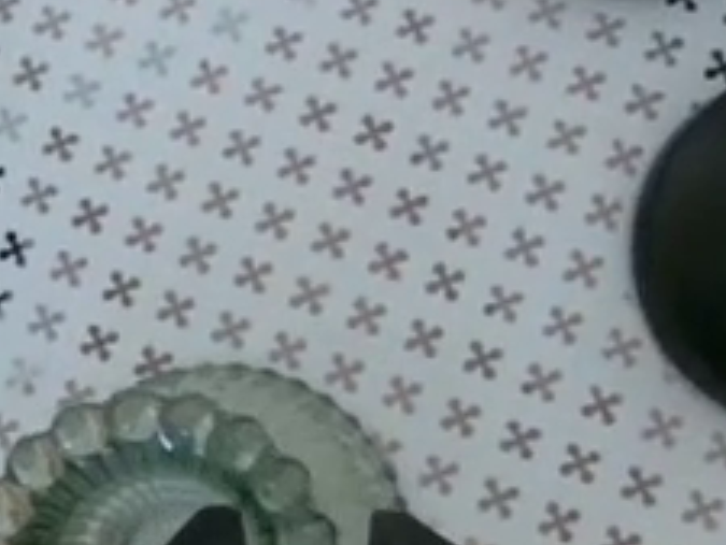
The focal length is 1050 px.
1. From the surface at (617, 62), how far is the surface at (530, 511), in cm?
8.5 cm
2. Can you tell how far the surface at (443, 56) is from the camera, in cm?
20.9 cm
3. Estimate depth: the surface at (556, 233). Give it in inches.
8.0 in
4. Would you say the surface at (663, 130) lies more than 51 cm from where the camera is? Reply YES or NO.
NO
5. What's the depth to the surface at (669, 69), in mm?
210 mm
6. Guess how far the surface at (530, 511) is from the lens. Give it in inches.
7.5 in
